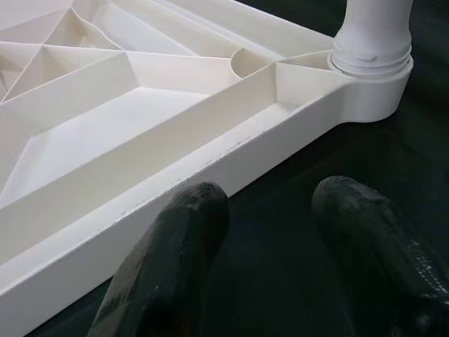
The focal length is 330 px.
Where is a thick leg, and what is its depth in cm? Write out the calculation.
Pixel: (195, 222)
Opposite edges: (122, 264), (204, 301)
Apparent size = sqrt((204 - 122)^2 + (301 - 264)^2) = 90 px
True size ≈ 1.9 cm
Depth = focal length * true size / apparent size = 330 * 1.9 / 90 = 7.0 cm
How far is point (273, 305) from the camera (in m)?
0.15
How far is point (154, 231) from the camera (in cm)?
6.8
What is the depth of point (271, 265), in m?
0.16
